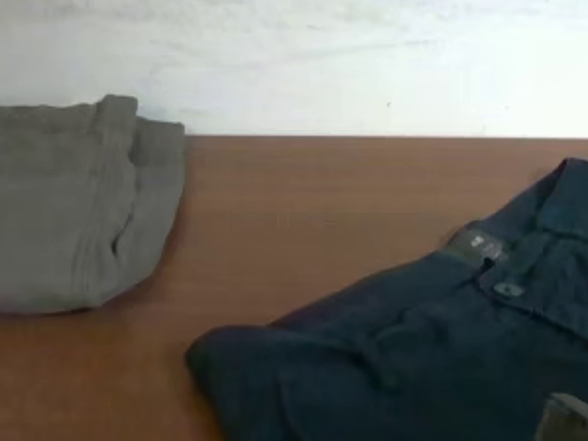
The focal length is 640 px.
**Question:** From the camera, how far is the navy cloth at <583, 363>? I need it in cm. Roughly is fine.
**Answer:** 37

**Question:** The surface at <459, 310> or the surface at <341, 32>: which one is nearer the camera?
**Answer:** surface at <459, 310>

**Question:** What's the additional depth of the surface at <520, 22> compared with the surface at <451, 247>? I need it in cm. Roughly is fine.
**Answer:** 14

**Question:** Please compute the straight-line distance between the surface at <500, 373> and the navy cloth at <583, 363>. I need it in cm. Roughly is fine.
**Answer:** 5

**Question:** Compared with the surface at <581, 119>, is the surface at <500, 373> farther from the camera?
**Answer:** Nope.

